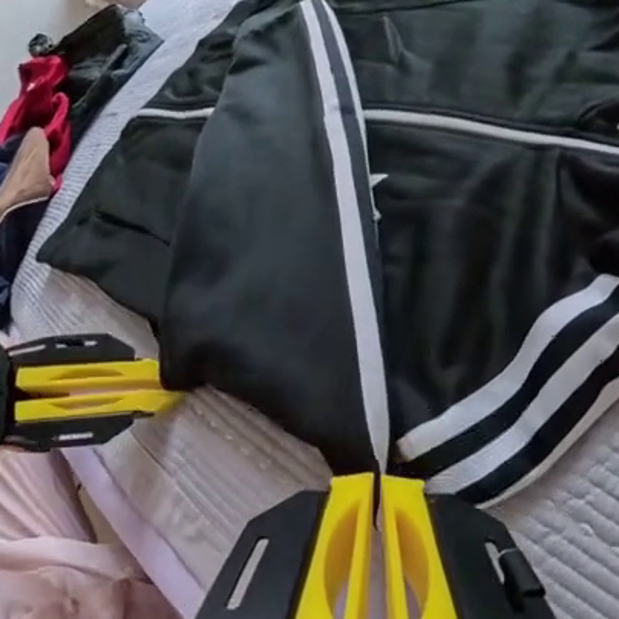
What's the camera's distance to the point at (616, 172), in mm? 162 mm
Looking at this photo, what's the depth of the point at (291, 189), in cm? 26.3 cm
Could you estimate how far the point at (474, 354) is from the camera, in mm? 178 mm
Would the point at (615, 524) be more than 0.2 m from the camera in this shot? no
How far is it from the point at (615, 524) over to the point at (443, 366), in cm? 9.9 cm
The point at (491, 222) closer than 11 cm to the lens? no
